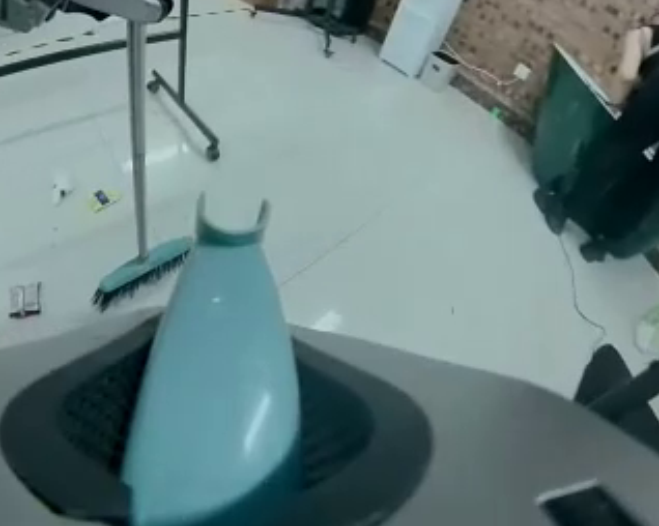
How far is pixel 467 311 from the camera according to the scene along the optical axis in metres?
1.133

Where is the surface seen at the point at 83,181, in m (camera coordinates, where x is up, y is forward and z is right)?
(0.227, 0.786, -0.787)

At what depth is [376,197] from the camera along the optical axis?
4.080 ft

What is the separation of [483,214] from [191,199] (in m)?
1.246

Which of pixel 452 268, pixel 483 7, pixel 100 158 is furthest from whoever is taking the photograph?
pixel 483 7

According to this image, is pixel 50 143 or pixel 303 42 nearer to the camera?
pixel 50 143

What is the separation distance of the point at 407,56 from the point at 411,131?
2.504 ft

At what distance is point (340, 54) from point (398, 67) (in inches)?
16.88

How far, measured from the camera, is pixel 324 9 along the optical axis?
2.028 metres

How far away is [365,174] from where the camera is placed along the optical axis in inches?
50.97

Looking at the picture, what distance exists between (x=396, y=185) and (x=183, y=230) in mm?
882

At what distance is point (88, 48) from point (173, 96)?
1.532 ft

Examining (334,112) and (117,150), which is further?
(334,112)

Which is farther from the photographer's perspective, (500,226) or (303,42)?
(303,42)

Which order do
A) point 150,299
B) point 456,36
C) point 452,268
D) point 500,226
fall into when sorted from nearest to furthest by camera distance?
point 150,299 < point 452,268 < point 500,226 < point 456,36

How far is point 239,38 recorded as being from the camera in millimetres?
1593

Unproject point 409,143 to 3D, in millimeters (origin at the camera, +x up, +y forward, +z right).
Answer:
(562, 1531, 419)

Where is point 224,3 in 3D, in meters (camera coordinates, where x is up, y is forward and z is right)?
(2.106, 1.878, -0.732)

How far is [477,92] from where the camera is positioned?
2.092m

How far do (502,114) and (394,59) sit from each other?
2.860ft

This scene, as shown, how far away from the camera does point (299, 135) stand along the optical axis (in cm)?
127.5

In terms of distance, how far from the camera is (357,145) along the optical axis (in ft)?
4.523

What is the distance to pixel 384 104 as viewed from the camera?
5.488 ft
